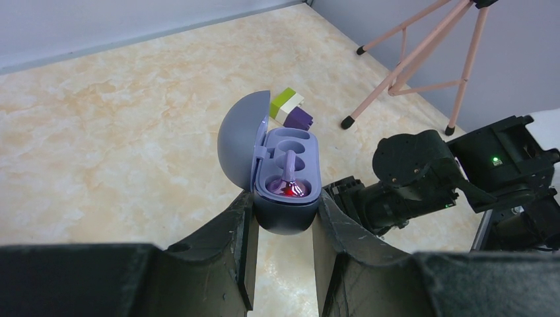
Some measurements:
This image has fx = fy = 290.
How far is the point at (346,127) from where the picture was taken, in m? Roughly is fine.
Maybe 0.59 m.
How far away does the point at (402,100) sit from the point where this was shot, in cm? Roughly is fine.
Somewhere near 73 cm.
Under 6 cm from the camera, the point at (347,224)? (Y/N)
N
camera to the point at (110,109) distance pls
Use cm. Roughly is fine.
Estimated at 44 cm.
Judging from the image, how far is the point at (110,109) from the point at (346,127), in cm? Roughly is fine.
I'd say 42 cm.
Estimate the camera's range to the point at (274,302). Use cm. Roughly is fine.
Depth: 36 cm.
